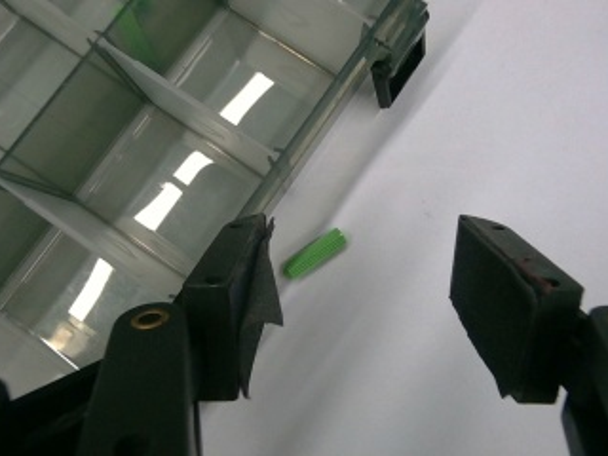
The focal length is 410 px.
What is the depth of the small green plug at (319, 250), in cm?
14.6
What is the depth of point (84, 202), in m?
0.15
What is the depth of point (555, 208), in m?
0.16
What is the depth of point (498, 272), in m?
0.08
